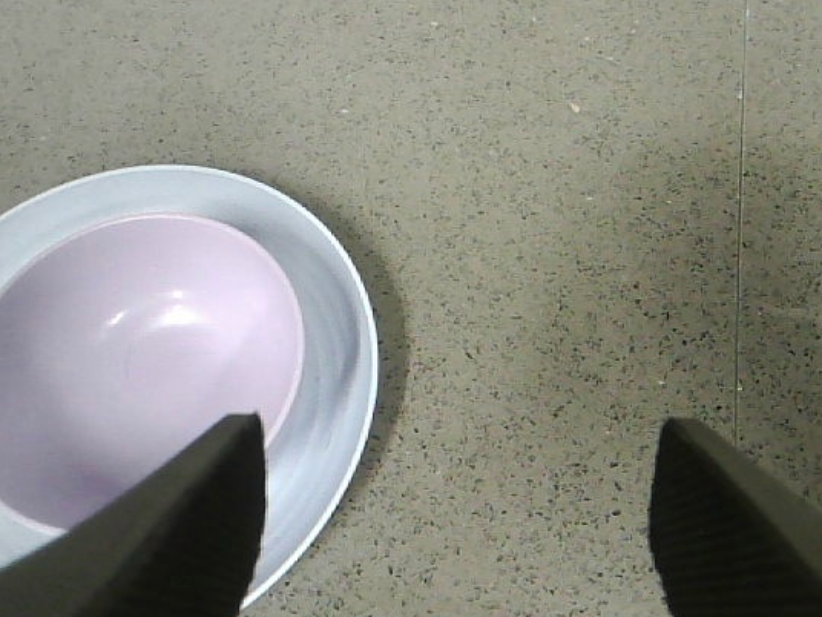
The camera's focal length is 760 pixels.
### what sideways move puts the gripper in line with the plate?
Seen from the wrist camera, the plate is offset from the fingertips by 63 mm to the left.

### How far does the camera sit from the bowl at (149, 327)?
The z-distance from the camera to the bowl at (149, 327) is 351 mm.

### Range to the plate?
The plate sits 325 mm from the camera.

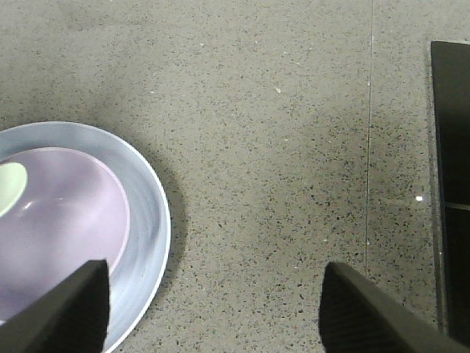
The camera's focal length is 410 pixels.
### what sideways move puts the gripper in line with the plate?
Seen from the wrist camera, the plate is offset from the fingertips by 63 mm to the left.

### How far does the camera sit from the bowl at (68, 221)?
The z-distance from the camera to the bowl at (68, 221) is 344 mm.

### Range to the plate?
The plate sits 325 mm from the camera.

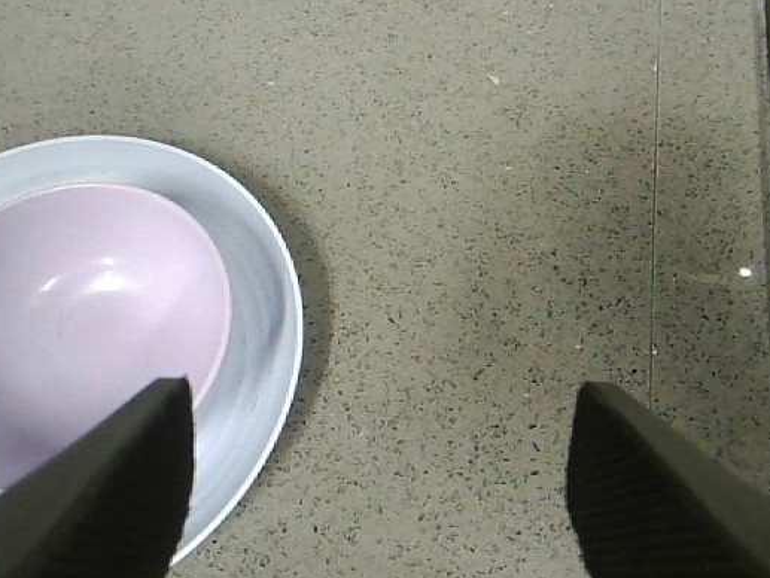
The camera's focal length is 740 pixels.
### what sideways move puts the gripper in line with the bowl at (84, 291)?
Seen from the wrist camera, the bowl at (84, 291) is offset from the fingertips by 142 mm to the left.

### How far does the camera sit from the plate?
The z-distance from the camera to the plate is 325 mm.

### Range to the bowl at (84, 291)?
The bowl at (84, 291) sits 352 mm from the camera.

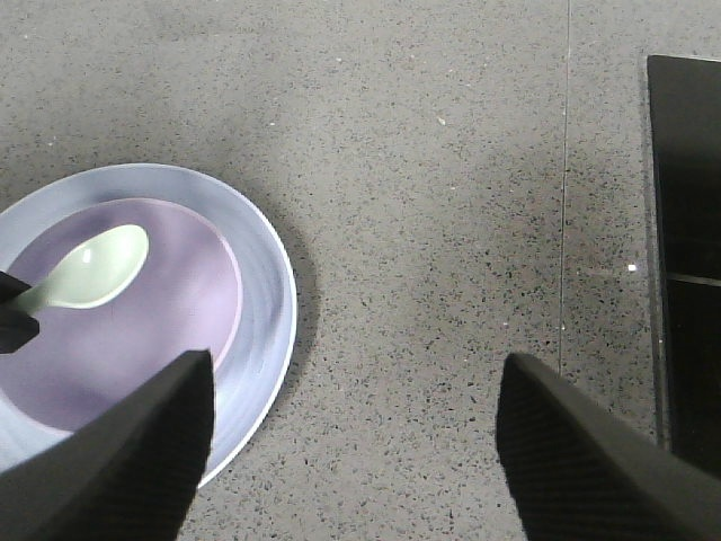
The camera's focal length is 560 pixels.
### what sideways move puts the gripper in line with the plate at (251, 372)?
Seen from the wrist camera, the plate at (251, 372) is offset from the fingertips by 62 mm to the left.

### How far does the camera sit from the plate at (251, 372)?
The z-distance from the camera to the plate at (251, 372) is 326 mm.

### Range to the mint-green spoon?
The mint-green spoon sits 292 mm from the camera.

